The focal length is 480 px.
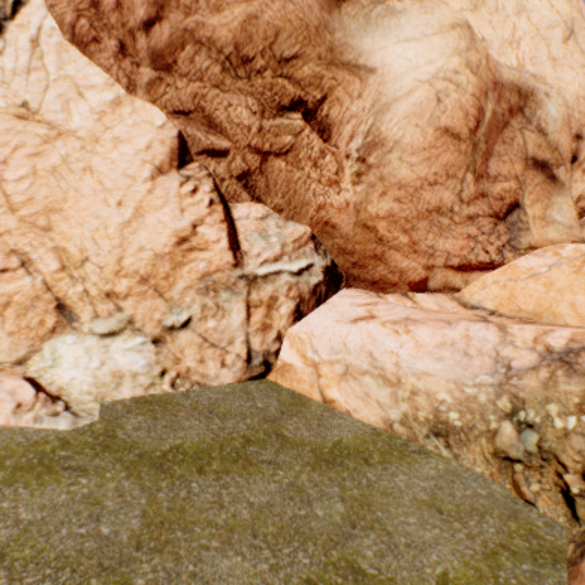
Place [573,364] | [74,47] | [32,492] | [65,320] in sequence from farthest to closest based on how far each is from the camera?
[74,47], [65,320], [573,364], [32,492]

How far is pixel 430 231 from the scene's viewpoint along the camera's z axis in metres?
12.8

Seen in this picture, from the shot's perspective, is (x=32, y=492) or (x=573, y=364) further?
(x=573, y=364)

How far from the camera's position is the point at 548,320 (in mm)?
11504

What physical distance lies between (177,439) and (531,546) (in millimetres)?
5599

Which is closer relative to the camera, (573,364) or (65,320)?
(573,364)

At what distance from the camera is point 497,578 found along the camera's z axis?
256 inches

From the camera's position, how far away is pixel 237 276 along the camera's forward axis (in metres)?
11.0

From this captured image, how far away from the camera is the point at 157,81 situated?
11861mm

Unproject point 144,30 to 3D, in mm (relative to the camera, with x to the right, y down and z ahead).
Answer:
(-3688, -6500, 11499)

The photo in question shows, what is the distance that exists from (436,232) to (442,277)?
1.38 metres

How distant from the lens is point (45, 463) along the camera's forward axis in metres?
6.88

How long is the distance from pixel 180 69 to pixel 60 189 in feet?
13.7

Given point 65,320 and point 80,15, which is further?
point 80,15

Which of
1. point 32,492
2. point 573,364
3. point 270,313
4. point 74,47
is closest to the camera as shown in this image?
point 32,492

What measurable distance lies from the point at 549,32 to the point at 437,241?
10.1 meters

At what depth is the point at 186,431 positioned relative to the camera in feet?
27.5

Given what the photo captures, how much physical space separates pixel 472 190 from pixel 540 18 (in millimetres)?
9158

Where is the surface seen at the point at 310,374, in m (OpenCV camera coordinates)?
(0.37, 1.80, 10.70)

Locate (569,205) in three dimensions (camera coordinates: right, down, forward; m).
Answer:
(8.33, -2.65, 14.74)

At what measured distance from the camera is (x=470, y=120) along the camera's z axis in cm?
1200

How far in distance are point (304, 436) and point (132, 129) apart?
27.7ft

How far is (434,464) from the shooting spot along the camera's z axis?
894 centimetres
